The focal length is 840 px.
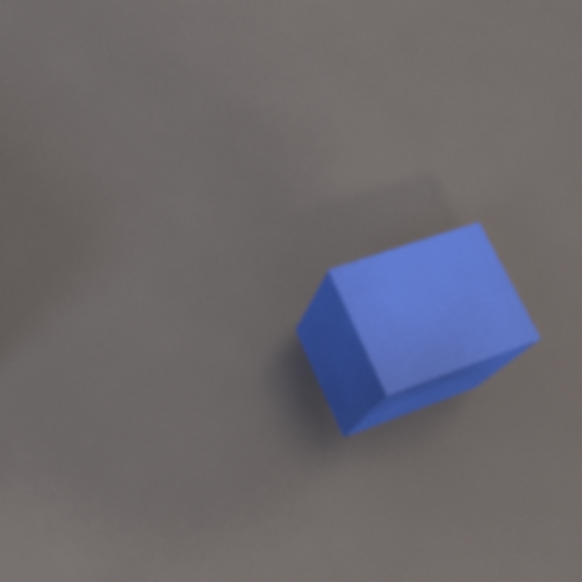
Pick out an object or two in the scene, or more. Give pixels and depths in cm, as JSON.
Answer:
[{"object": "block", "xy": [411, 327], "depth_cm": 21.9}]

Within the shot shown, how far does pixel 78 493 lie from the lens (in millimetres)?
225

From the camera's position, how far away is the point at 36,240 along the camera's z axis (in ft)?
0.833

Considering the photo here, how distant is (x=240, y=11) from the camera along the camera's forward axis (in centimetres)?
30.6

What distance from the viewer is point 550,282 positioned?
28.5 cm

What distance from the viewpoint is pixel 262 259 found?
0.875ft

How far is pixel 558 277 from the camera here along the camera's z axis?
0.939 feet
